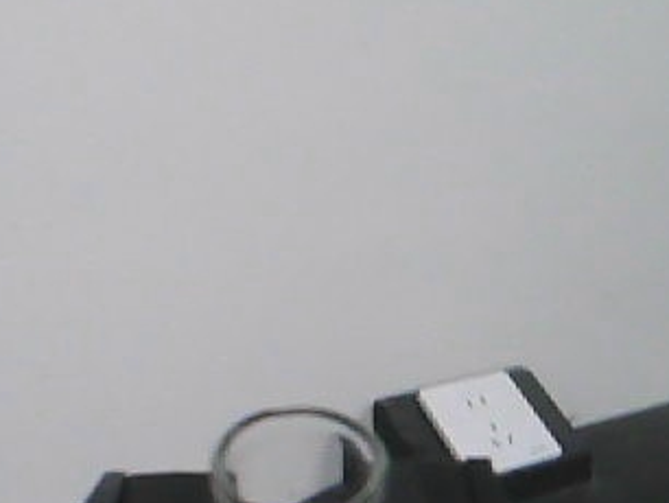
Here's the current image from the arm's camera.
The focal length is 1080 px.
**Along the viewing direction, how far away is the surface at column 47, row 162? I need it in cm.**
68.2 cm from the camera.

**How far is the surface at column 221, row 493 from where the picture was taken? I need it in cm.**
The surface at column 221, row 493 sits about 10.2 cm away.

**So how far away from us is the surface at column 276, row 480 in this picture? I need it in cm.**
It's roughly 10.5 cm from the lens.

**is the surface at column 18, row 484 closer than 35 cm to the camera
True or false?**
False.

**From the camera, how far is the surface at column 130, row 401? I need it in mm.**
The camera is 740 mm from the surface at column 130, row 401.

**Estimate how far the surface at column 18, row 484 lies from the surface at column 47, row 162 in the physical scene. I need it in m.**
Around 0.215 m.

